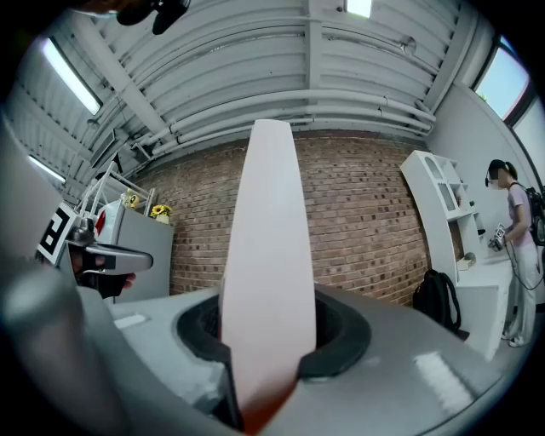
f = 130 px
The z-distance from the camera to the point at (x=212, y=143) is 140.7 centimeters.
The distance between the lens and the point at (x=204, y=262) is 94.8 centimeters.
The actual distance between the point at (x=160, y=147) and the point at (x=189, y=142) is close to 45.2 centimeters.
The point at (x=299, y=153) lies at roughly 118.9 centimeters from the camera.
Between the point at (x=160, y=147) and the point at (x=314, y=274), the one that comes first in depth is the point at (x=314, y=274).
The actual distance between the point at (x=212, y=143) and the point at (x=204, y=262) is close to 140.2 centimeters.
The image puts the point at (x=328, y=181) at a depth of 105.1 centimeters.
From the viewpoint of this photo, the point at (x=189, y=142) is 120.5 centimeters away.
